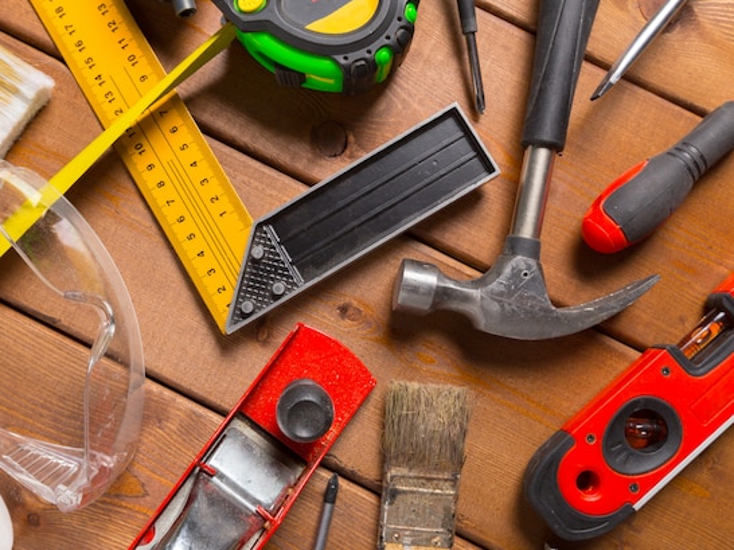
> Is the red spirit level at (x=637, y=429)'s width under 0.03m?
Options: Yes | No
No
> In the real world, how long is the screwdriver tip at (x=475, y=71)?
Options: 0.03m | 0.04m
0.04m
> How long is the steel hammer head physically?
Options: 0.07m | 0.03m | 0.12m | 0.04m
0.12m
